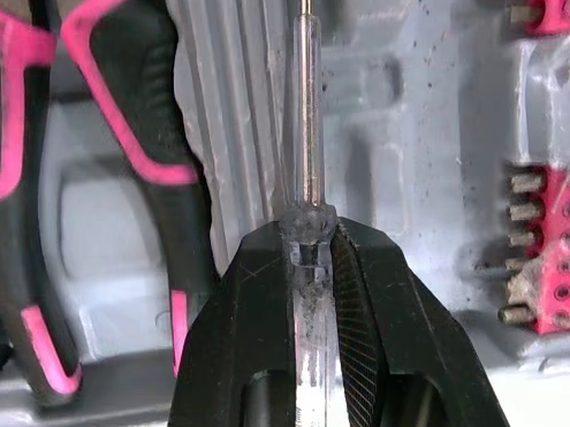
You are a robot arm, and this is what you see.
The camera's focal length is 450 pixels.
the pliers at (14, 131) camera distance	9.5 centimeters
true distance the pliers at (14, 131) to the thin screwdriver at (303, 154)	6.3 centimeters
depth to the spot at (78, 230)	11.1 centimeters
